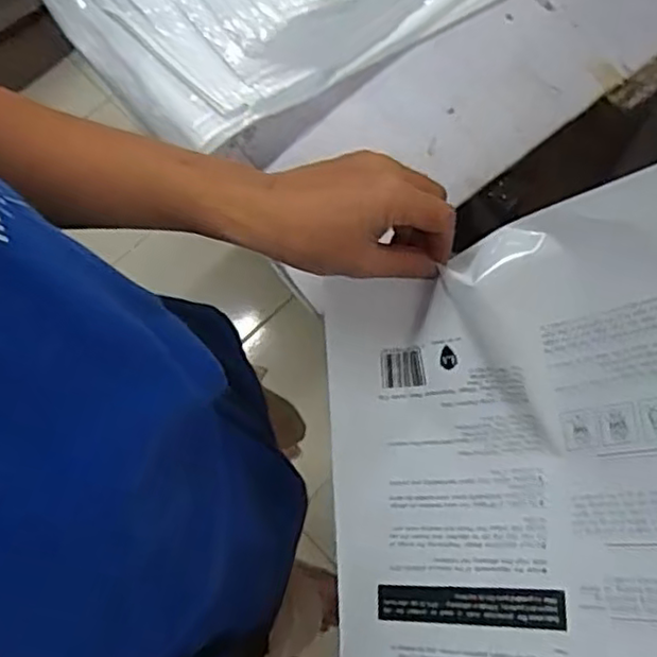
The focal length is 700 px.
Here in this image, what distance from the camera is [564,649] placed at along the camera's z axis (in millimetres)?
375

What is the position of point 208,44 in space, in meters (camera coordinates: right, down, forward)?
(-0.089, -0.220, 0.547)

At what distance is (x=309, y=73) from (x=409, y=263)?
0.686 ft

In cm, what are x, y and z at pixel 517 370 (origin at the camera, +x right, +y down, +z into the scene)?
(11.7, 2.5, 42.1)

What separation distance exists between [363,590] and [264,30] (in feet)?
1.319

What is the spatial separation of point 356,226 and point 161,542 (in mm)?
193

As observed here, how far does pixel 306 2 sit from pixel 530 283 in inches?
11.32

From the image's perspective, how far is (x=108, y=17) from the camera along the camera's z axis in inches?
22.88

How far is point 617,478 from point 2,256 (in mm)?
315

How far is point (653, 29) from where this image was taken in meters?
0.557

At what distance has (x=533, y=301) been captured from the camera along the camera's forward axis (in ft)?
1.353

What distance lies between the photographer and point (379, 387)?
1.563 feet

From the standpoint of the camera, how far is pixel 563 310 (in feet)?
1.314

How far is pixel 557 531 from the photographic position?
1.293 feet

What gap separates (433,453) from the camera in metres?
0.450

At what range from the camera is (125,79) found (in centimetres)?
57.5

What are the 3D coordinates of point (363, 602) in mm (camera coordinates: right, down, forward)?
(25, 174, 453)

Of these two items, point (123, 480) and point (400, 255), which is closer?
point (123, 480)

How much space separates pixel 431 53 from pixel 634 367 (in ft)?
1.068

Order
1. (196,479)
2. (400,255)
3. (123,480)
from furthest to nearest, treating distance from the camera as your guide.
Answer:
(400,255), (196,479), (123,480)

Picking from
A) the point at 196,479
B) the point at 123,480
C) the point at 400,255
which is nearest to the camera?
the point at 123,480

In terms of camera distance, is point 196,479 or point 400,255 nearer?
point 196,479
